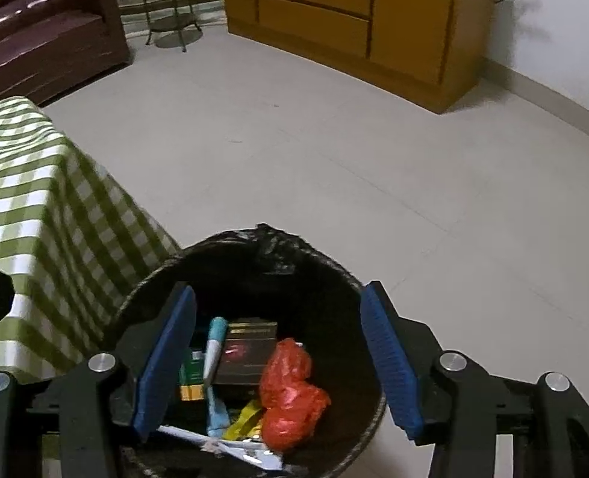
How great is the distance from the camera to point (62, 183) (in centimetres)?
21.9

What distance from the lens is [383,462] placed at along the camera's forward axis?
554 millimetres

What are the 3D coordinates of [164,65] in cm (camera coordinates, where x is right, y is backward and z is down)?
(-62.0, -156.2, -81.6)

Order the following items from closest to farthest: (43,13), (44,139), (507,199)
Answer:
(44,139) < (507,199) < (43,13)

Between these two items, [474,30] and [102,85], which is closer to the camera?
[474,30]

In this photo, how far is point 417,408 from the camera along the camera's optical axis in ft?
0.22

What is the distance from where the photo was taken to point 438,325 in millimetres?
732

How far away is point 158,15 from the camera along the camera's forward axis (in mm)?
1690

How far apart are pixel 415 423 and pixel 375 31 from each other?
137.0 centimetres

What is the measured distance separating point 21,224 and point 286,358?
21.3 cm

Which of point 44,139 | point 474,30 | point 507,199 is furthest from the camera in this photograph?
point 474,30

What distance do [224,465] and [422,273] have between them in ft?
2.21

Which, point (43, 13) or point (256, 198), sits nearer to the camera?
point (256, 198)

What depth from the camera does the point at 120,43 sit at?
4.882 ft

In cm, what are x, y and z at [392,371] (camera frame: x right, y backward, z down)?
(2.4, -8.5, 3.3)

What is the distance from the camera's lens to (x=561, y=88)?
1161 millimetres

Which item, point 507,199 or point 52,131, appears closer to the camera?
point 52,131

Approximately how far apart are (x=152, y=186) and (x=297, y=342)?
33.61 inches

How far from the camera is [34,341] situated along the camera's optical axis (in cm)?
14.7

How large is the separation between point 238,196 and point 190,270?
2.323 feet

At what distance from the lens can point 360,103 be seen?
127.3cm

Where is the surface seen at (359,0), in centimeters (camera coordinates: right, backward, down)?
(24.4, -112.2, -84.3)

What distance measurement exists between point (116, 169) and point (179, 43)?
40.23 inches
